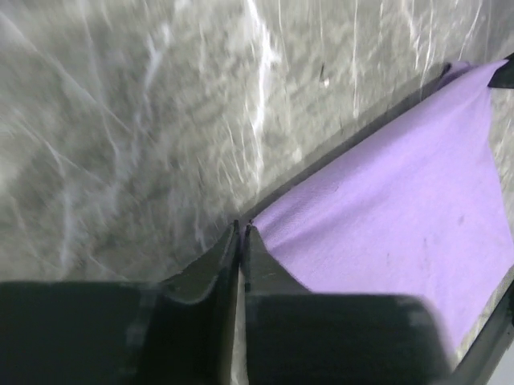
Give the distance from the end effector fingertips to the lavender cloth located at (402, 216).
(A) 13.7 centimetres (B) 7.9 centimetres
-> A
